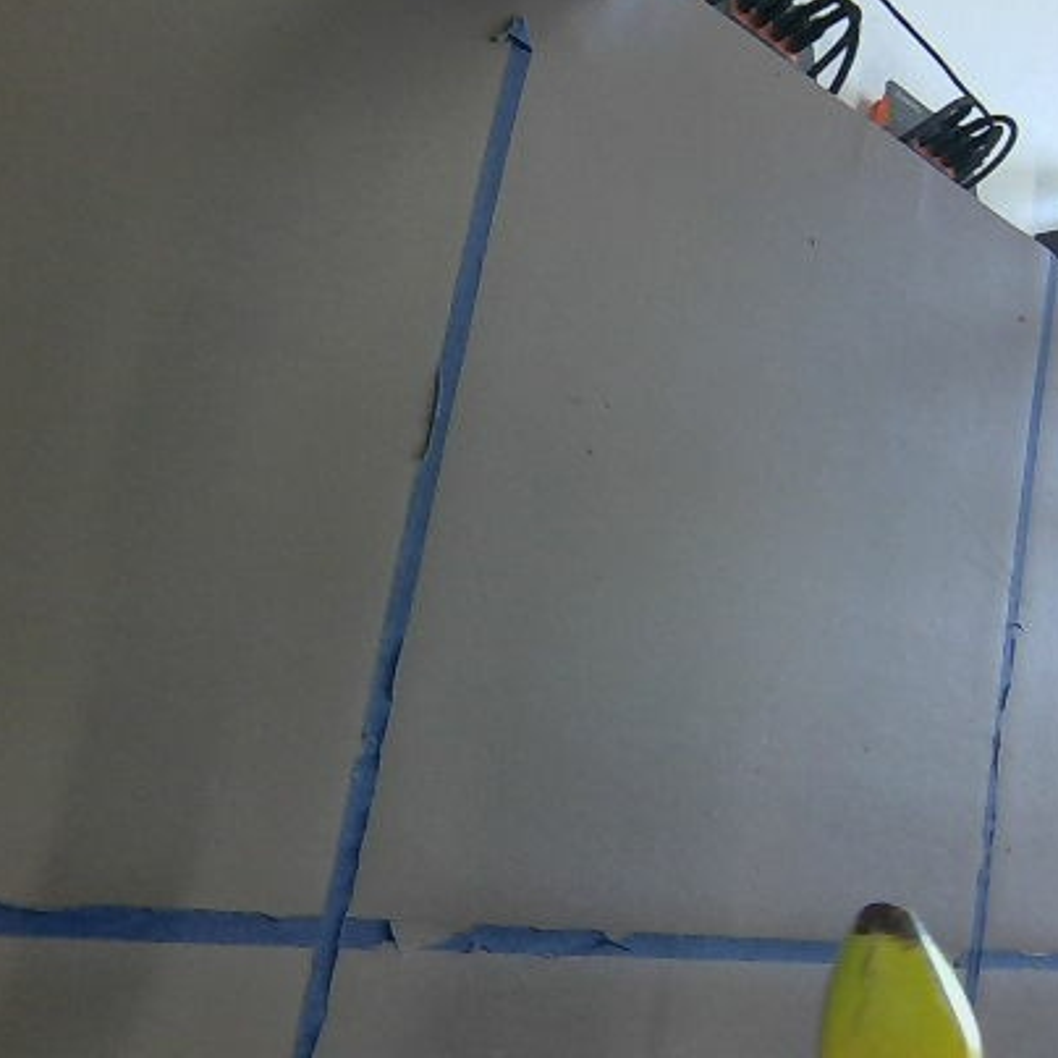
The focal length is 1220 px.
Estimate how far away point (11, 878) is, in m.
0.339
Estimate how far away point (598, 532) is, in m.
0.484
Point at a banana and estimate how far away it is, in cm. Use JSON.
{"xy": [899, 1004], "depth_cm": 28.3}
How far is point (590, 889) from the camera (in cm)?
47.1
